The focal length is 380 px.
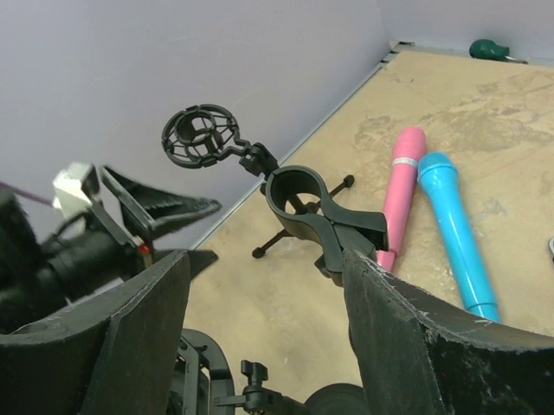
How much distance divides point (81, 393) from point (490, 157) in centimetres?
55.4

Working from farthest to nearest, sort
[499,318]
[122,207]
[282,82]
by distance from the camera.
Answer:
[282,82] → [499,318] → [122,207]

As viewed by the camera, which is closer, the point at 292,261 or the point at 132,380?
the point at 132,380

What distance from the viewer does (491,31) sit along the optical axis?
0.622 meters

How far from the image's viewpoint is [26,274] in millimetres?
298

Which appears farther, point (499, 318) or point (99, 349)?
point (499, 318)

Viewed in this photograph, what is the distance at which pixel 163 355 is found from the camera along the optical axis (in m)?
0.107

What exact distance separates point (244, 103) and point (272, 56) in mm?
97

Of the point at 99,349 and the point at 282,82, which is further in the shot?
the point at 282,82

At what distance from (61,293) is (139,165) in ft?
1.150

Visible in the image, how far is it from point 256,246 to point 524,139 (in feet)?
1.328

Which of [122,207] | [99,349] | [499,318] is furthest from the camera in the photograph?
[499,318]

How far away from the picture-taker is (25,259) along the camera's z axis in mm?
298

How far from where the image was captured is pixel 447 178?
0.470 meters

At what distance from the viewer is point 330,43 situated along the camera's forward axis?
736 millimetres

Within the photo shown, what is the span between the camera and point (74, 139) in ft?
1.847

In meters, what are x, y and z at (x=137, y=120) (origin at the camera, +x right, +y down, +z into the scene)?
(-0.226, -0.140, 0.602)

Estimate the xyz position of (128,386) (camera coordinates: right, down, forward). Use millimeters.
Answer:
(-34, 40, 83)

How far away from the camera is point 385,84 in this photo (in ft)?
2.327

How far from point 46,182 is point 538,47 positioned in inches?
30.75

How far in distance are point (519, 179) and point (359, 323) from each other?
0.443 metres

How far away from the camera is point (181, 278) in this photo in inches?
5.15

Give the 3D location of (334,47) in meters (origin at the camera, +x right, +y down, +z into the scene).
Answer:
(0.113, -0.314, 0.745)
